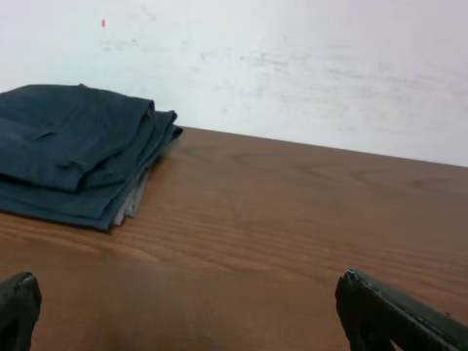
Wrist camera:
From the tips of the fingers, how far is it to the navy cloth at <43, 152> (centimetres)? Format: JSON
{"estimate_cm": 31.3}
